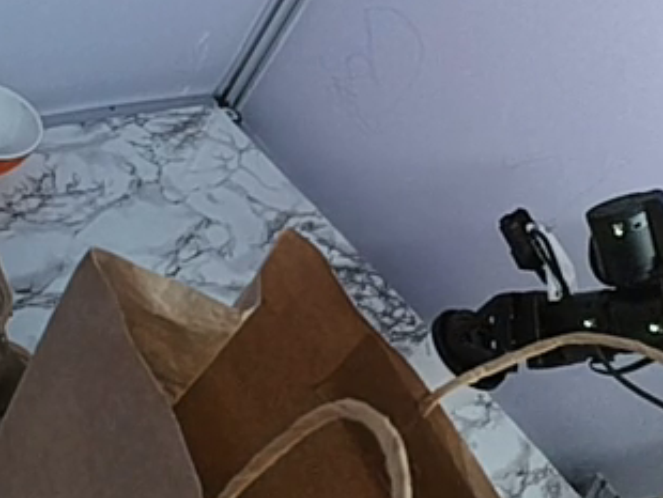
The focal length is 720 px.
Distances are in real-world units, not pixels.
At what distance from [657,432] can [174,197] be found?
63.9 centimetres

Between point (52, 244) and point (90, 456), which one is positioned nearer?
point (90, 456)

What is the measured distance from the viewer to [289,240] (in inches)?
11.18

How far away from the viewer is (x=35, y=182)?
2.196 ft

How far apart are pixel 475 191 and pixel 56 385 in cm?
70.0

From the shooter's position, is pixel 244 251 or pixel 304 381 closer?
pixel 304 381

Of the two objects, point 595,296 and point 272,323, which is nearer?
point 272,323

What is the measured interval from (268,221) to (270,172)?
10.3cm

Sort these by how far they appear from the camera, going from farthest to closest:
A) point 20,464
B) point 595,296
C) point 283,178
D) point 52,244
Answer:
point 283,178 → point 52,244 → point 595,296 → point 20,464

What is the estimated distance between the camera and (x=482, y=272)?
2.931 feet

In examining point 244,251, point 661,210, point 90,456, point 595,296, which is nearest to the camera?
point 90,456

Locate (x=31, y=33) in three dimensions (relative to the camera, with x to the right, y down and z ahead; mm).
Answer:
(-298, -219, 659)

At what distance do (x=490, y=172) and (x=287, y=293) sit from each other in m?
0.62

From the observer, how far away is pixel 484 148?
2.806 feet

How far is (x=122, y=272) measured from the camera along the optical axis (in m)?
0.23

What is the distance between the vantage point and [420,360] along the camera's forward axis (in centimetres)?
81.8

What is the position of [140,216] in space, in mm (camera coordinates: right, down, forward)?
(-197, -33, 726)

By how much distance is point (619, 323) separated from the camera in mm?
551

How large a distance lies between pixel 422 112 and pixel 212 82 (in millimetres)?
303

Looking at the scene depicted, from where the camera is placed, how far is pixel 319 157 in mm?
982

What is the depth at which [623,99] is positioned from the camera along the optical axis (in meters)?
0.75

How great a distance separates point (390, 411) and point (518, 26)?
0.64 meters

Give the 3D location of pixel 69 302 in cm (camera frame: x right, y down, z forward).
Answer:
(-8.8, 1.9, 23.2)
